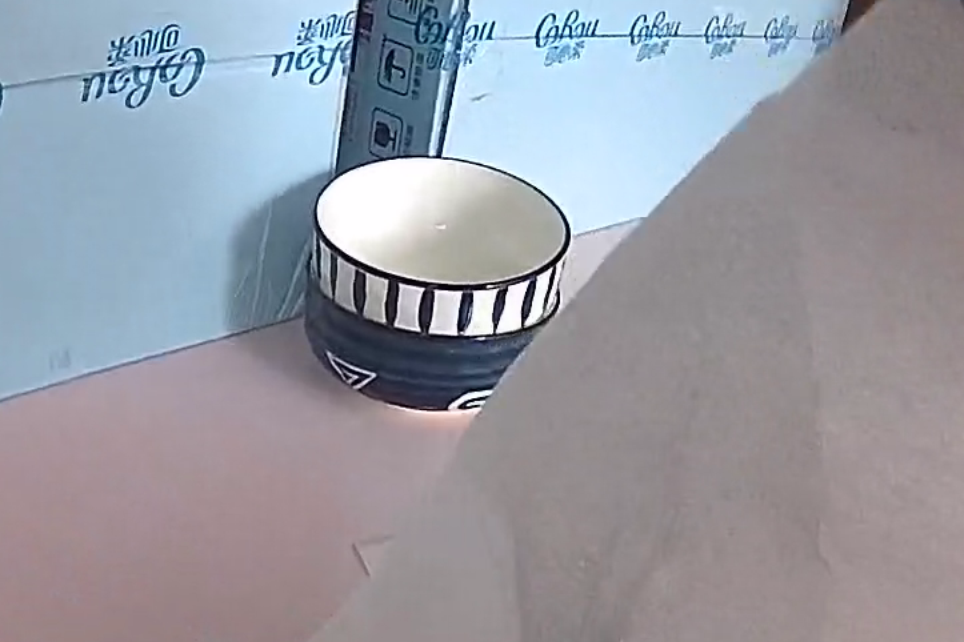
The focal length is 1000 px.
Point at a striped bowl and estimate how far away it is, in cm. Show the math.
Pixel: (424, 241)
Edge pixels: (315, 236), (564, 258)
Size in the image = sqrt((564 - 315)**2 + (258 - 236)**2) = 250 px
True size ~ 10.8 cm
Depth = focal length * true size / size in the image = 1000 * 10.8 / 250 = 43.2 cm
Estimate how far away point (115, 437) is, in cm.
38.4
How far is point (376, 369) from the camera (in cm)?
41.0
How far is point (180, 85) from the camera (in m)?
0.373
